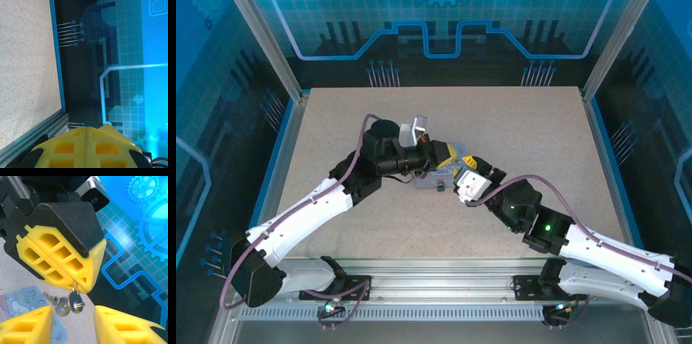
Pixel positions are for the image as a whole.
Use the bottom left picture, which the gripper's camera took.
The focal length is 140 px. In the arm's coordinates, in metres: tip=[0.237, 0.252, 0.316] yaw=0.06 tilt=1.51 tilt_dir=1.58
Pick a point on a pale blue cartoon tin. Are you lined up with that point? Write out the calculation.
Pale blue cartoon tin: pixel (11, 307)
Where the gripper would land, going straight down: (73, 312)
Gap right in the picture ≈ 0.001 m
Gap up in the picture ≈ 0.154 m
Picture right, in the arm's axes = (cos(yaw), sin(yaw)) = (cos(0.06), sin(0.06)) = (0.998, 0.060)
Picture up, in the arm's axes = (-sin(yaw), cos(yaw)) = (-0.060, 0.998)
Move = gap right · picture right + gap up · picture up = 0.001 · (0.998, 0.060) + 0.154 · (-0.060, 0.998) = (-0.008, 0.154) m
Target = tip + move = (0.237, 0.252) + (-0.008, 0.154) = (0.229, 0.406) m
Distance to move = √((-0.008)² + 0.154²) = 0.154 m
Lined up (within 0.02 m)? 0.154 ≥ 0.02, so no
